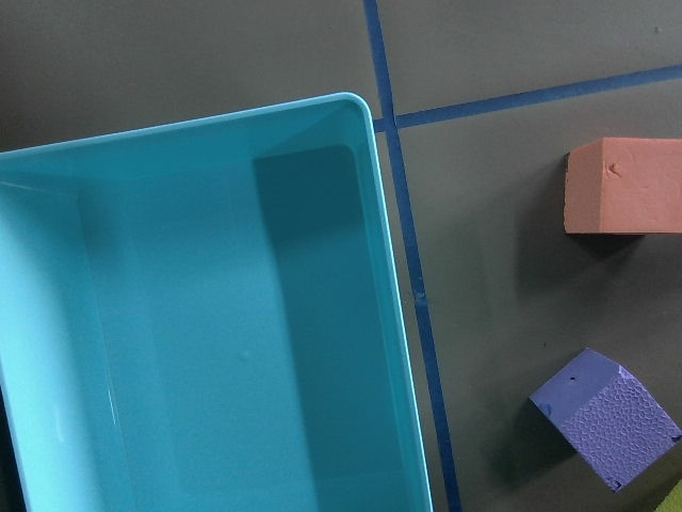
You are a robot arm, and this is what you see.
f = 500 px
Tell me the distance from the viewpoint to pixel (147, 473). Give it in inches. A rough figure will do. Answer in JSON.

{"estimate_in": 16}

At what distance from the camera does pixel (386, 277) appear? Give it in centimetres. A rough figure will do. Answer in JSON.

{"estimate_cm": 31}

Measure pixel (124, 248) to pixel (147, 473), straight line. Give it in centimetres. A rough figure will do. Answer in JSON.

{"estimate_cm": 18}

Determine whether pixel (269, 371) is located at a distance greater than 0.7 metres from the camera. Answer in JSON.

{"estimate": false}

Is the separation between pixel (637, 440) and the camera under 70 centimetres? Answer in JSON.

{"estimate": true}

